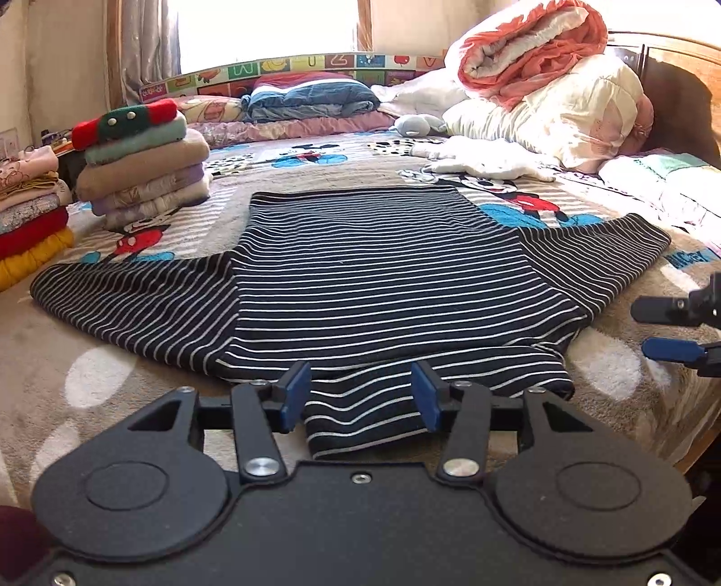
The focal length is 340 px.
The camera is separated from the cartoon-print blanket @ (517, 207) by 45.0 centimetres.
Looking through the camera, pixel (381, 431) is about 15.6 centimetres away.
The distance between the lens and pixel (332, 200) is 46.6 centimetres.
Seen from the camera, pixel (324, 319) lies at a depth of 23.7 centimetres.
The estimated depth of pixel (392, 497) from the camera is 5.4 centimetres.
